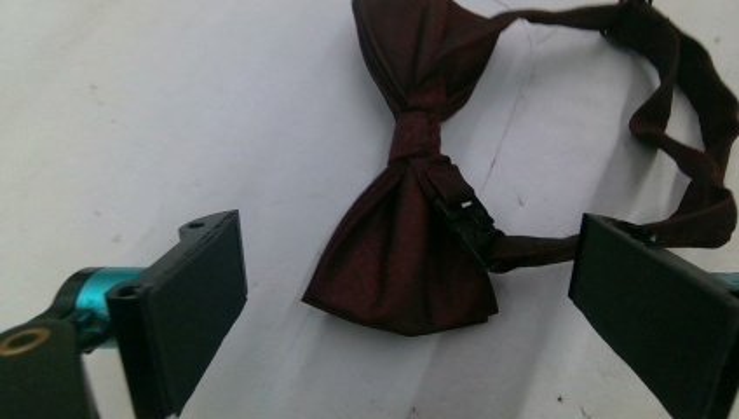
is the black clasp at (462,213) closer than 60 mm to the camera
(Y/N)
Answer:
N.
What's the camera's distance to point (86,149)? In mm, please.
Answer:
Approximately 137 mm.
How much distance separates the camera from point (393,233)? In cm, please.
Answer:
Approximately 11.2 cm.
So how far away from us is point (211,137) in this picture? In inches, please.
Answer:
Approximately 5.4 in.
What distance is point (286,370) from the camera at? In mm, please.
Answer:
Approximately 115 mm.
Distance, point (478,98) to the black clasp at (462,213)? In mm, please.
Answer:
Approximately 65 mm.
